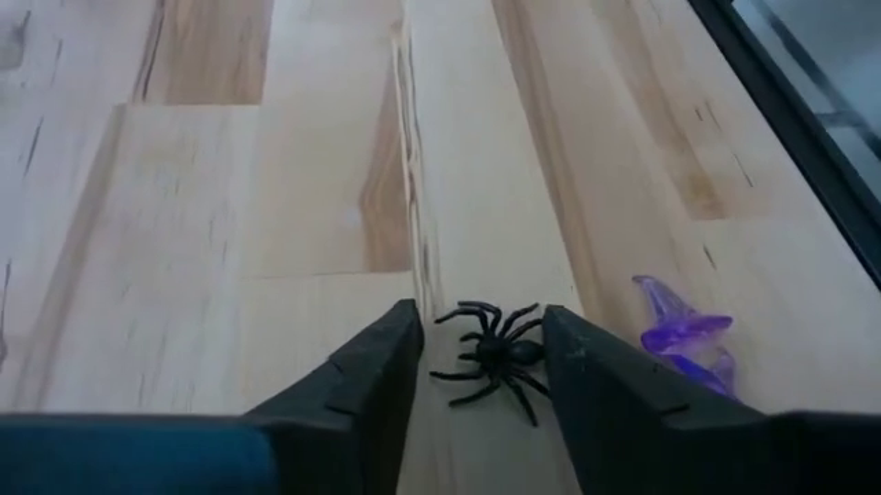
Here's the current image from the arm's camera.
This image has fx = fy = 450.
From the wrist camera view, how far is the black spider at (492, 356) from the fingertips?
About 8mm from the black spider at (492, 356).
